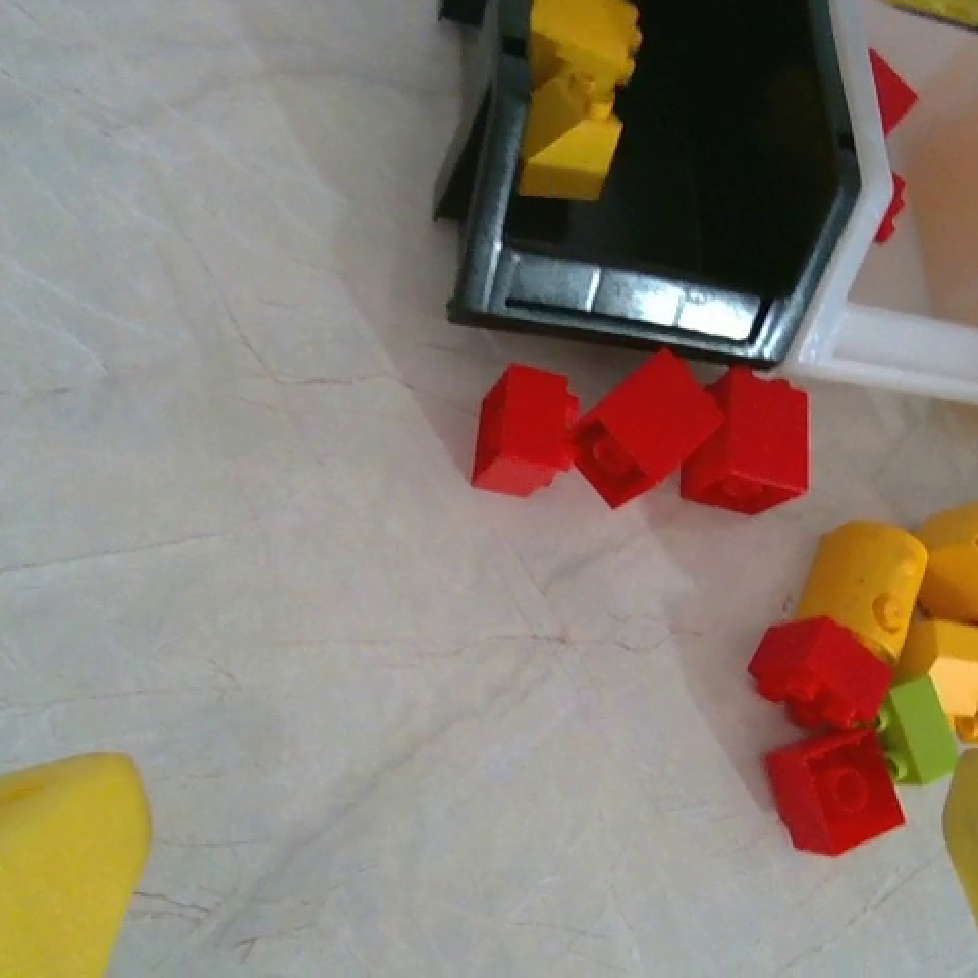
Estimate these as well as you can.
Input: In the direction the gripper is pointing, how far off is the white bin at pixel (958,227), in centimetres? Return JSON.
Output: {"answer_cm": 29.7}
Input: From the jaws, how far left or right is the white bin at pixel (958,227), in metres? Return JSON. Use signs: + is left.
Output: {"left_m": -0.185}
